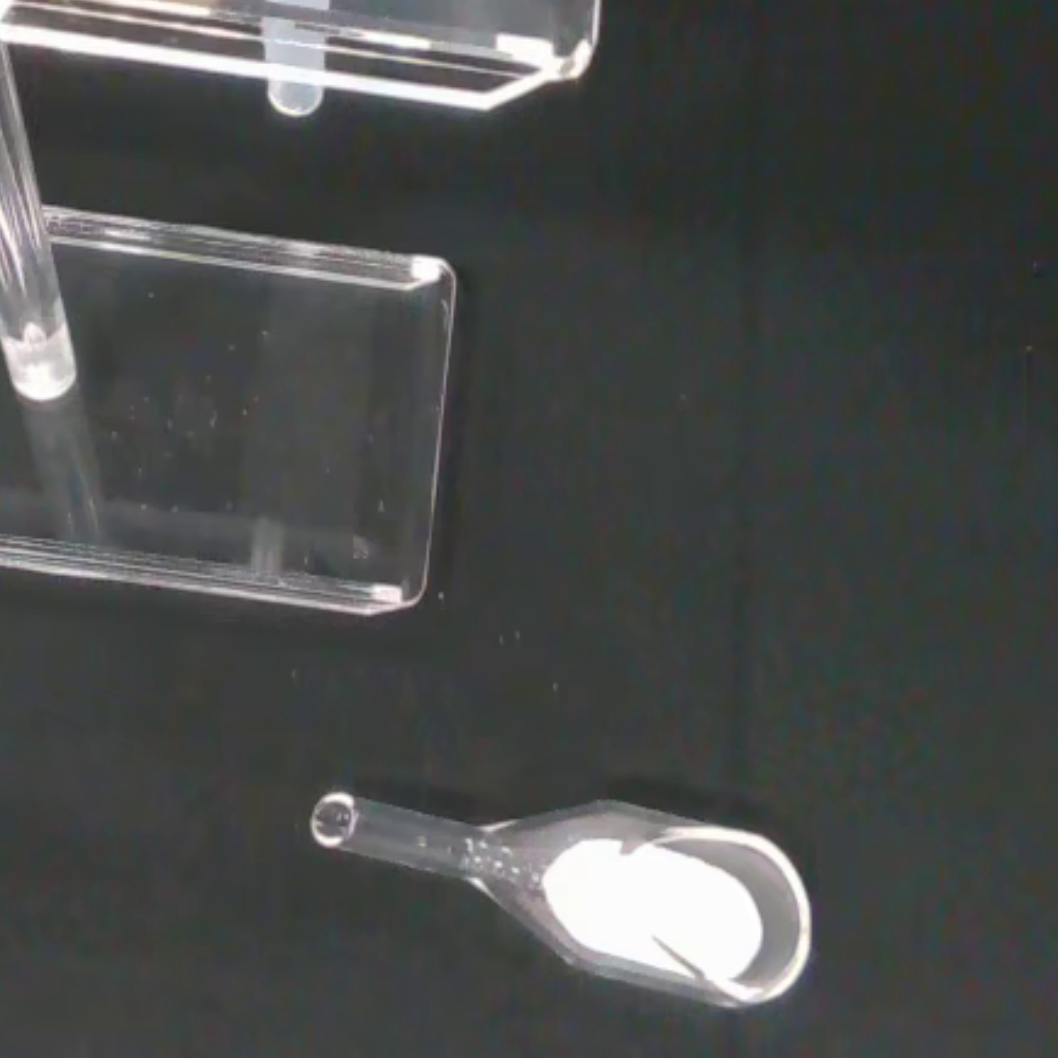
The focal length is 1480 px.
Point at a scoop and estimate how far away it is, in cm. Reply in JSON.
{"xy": [659, 900], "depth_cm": 31.9}
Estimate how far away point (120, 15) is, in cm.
19.0
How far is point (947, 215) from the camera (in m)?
0.408
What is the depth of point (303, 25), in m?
0.187
